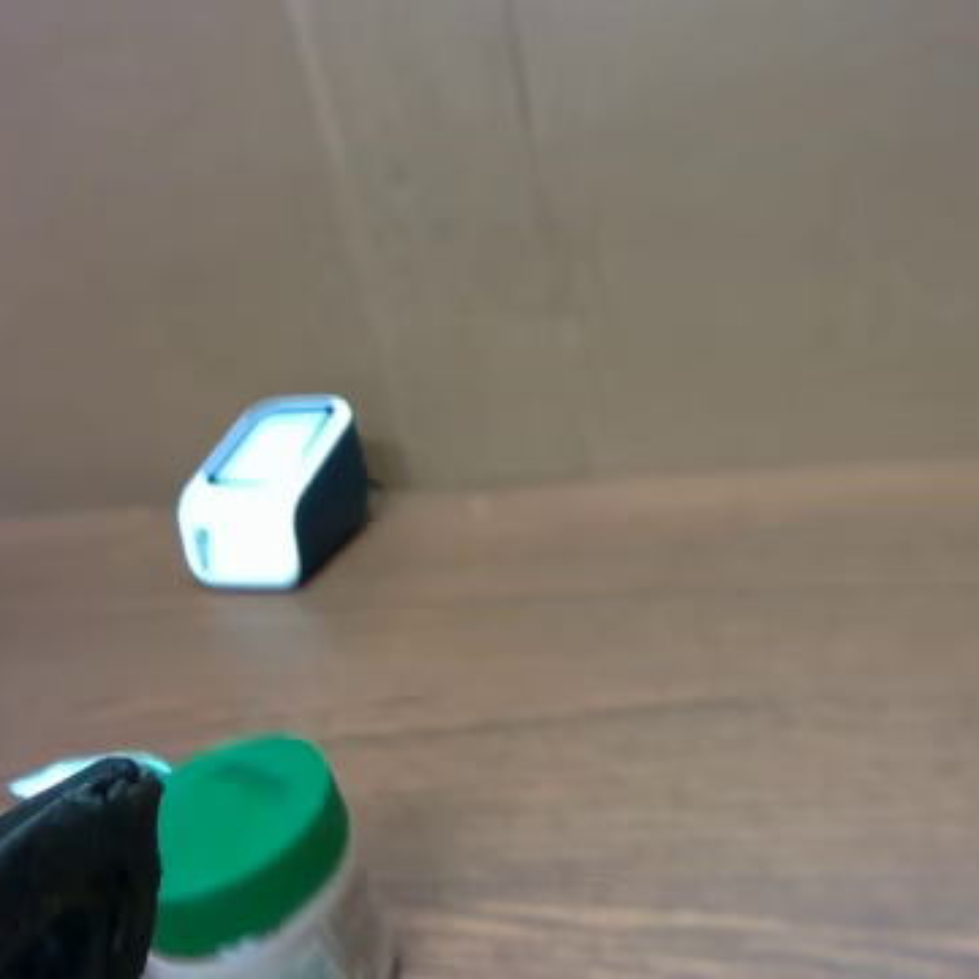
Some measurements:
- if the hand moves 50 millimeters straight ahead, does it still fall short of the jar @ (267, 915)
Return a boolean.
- true
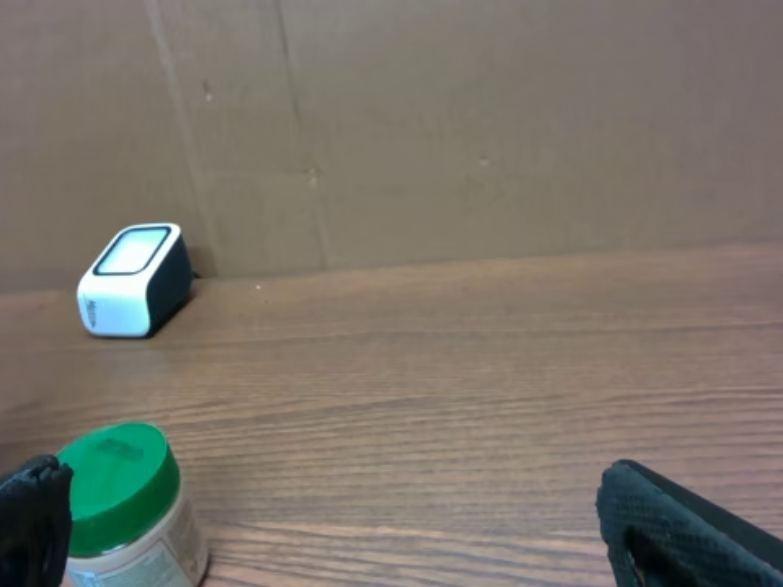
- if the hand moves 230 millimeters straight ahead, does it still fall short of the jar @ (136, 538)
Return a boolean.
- false
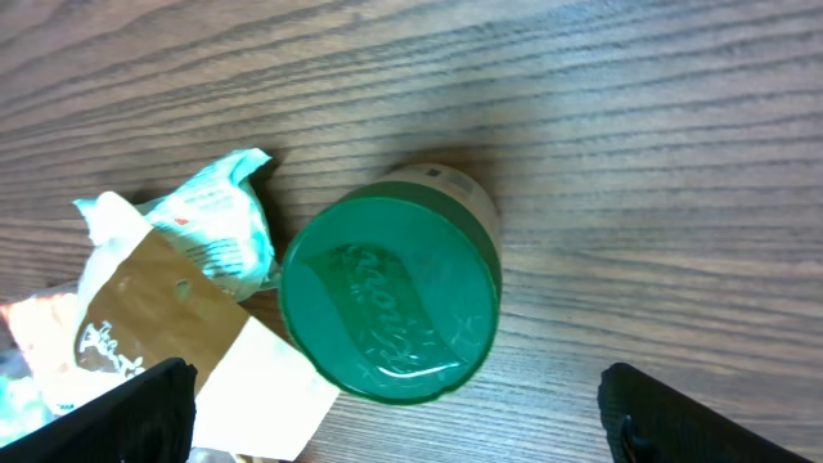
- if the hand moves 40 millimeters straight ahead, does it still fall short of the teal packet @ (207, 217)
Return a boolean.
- true
